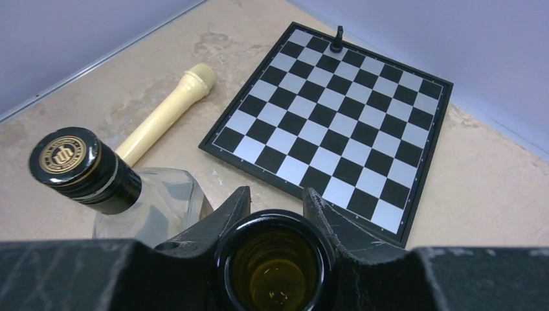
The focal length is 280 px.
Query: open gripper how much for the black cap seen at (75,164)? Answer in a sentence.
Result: From the image, the width of the black cap seen at (75,164) is estimated at 2.9 cm.
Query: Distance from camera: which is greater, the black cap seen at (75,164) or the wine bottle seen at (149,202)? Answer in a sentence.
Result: For the black cap seen at (75,164) versus the wine bottle seen at (149,202), the deeper object is the wine bottle.
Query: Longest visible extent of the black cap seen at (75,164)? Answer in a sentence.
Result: The real-world length of the black cap seen at (75,164) comes to approximately 5.2 cm.
